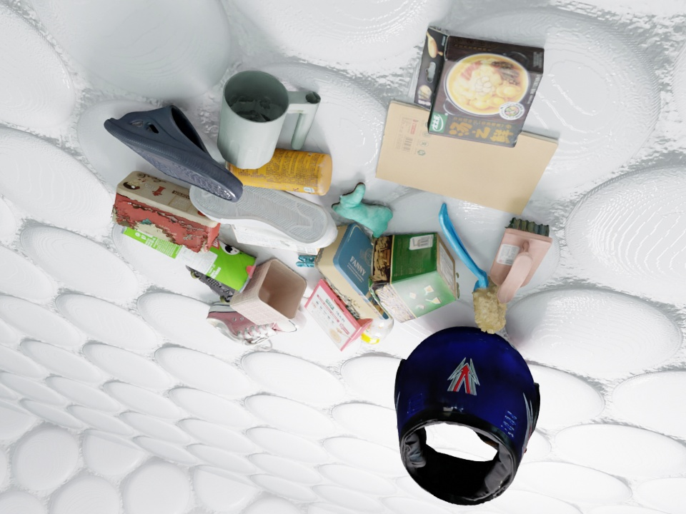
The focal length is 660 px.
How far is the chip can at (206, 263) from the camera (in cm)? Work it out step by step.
Edge pixels: (121, 227), (244, 286)
Actual size parallel to the image plane ≈ 24.3 cm
Size in the image = √((244 - 121)² + (286 - 227)²) = 136 px
Distance from the camera = focal length × actual size / size in the image = 660 × 24.3 / 136 = 117.9 cm
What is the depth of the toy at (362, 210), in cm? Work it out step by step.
Edge pixels: (340, 196), (382, 234)
Actual size parallel to the image plane ≈ 8.4 cm
Size in the image = √((382 - 340)² + (234 - 196)²) = 57 px
Distance from the camera = focal length × actual size / size in the image = 660 × 8.4 / 57 = 97.3 cm
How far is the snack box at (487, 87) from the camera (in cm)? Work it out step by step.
Edge pixels: (418, 73), (535, 95)
Actual size parallel to the image plane ≈ 13.3 cm
Size in the image = √((535 - 418)² + (95 - 73)²) = 119 px
Distance from the camera = focal length × actual size / size in the image = 660 × 13.3 / 119 = 73.8 cm
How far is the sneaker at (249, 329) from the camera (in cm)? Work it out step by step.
Edge pixels: (206, 315), (302, 327)
Actual size parallel to the image plane ≈ 19.8 cm
Size in the image = √((302 - 206)² + (327 - 315)²) = 97 px
Distance from the camera = focal length × actual size / size in the image = 660 × 19.8 / 97 = 134.7 cm
